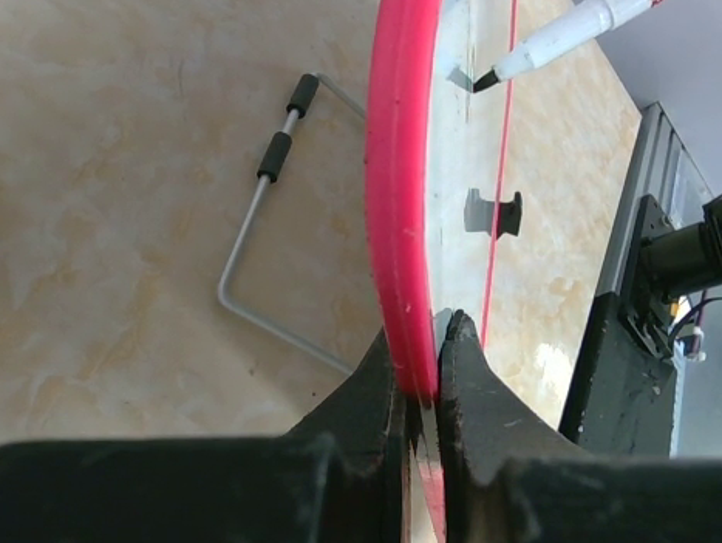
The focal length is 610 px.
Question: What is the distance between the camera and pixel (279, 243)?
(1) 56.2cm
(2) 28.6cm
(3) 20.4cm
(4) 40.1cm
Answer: 2

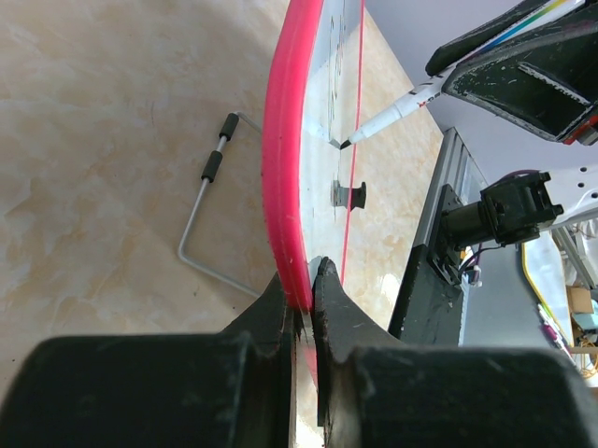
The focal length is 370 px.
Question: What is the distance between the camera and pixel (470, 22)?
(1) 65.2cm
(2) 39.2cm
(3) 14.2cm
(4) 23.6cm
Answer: 1

